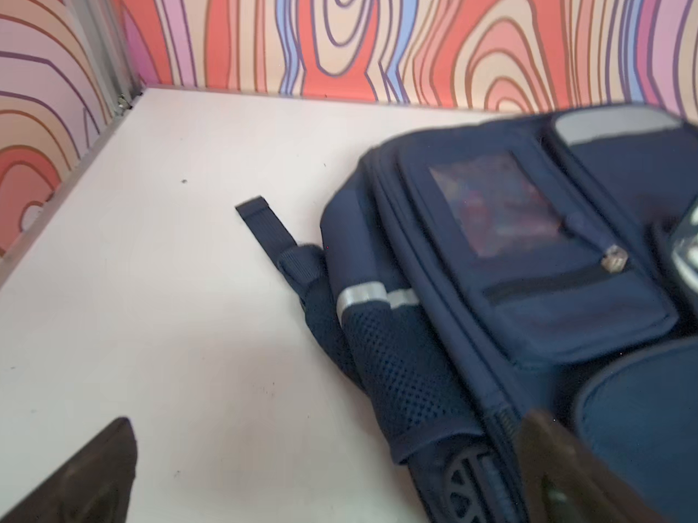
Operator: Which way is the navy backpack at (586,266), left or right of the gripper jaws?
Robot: Right.
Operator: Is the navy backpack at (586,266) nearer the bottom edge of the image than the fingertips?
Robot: No.
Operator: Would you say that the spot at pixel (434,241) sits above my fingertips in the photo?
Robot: Yes.
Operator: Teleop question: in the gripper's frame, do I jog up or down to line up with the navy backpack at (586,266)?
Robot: Down.
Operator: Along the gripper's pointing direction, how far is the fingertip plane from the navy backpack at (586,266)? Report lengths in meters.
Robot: About 0.130 meters.
